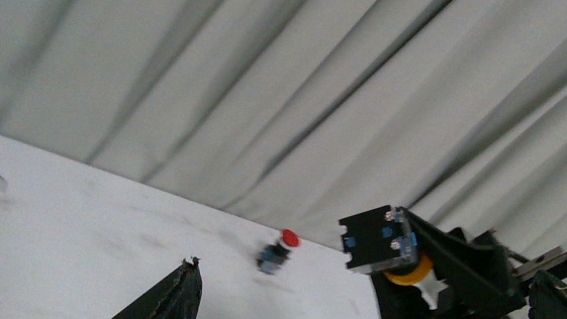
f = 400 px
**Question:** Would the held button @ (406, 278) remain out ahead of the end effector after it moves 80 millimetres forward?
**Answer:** Yes

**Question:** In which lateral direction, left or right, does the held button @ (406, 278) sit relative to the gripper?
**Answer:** Right

